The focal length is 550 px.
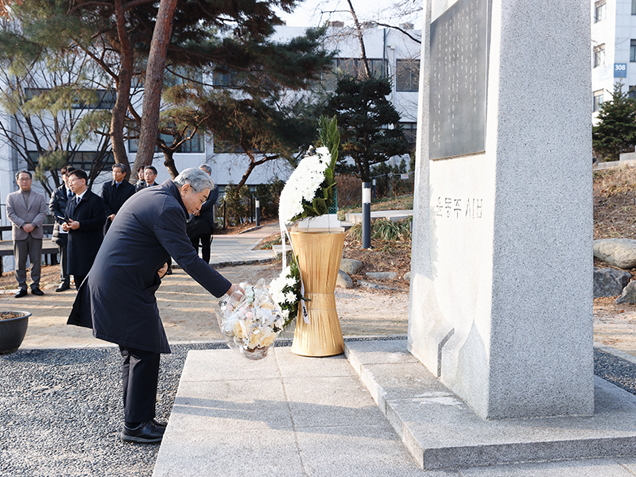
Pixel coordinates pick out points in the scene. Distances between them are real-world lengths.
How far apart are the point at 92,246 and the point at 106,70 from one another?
8941 millimetres

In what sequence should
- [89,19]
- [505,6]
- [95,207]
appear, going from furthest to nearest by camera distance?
[89,19], [95,207], [505,6]

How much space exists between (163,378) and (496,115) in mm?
3200

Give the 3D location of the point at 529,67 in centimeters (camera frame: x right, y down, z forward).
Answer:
(116, -94, 304)

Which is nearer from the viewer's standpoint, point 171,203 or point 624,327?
point 171,203

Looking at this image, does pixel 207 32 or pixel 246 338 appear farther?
pixel 207 32

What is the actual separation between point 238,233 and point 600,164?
1137 cm

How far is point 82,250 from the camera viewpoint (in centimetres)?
740

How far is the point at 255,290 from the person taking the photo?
3478 mm

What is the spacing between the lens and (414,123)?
104 ft

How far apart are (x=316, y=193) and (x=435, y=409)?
1950 millimetres

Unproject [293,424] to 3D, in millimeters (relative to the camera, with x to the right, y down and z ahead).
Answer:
(-145, 1107, 3303)

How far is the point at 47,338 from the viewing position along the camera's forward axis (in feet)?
19.6

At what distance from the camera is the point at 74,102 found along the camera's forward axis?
1684cm

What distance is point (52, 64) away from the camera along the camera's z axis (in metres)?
13.8

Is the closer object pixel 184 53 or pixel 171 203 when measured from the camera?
pixel 171 203

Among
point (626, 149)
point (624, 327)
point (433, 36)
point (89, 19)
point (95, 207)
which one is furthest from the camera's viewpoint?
point (626, 149)

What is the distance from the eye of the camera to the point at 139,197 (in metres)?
3.28

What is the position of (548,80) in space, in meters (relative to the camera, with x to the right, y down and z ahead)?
(1.27, -0.87, 3.06)

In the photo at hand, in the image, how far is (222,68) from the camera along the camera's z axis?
14.6 metres

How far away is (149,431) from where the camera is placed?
3320 mm

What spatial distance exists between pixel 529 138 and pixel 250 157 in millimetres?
17804

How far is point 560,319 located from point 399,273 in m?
6.08
